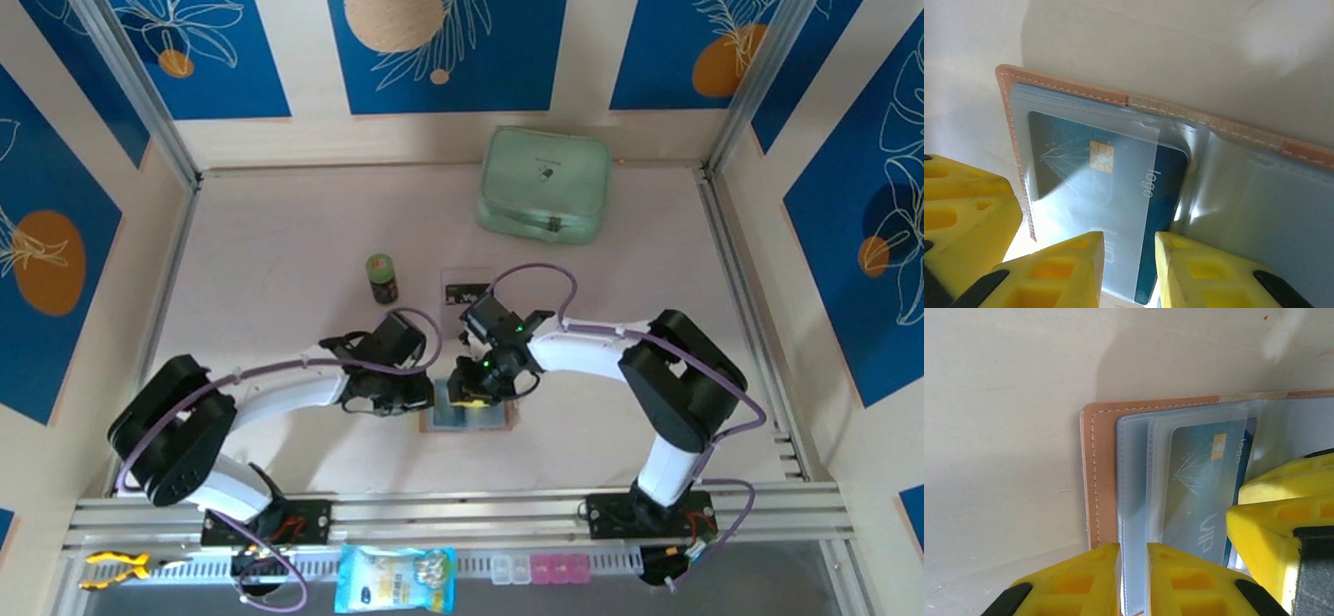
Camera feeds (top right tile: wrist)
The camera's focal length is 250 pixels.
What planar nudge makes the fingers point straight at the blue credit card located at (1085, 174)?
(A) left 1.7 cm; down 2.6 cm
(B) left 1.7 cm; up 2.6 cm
(B) left 1.7 cm; up 2.6 cm
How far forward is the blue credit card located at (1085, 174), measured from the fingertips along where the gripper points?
0.8 cm
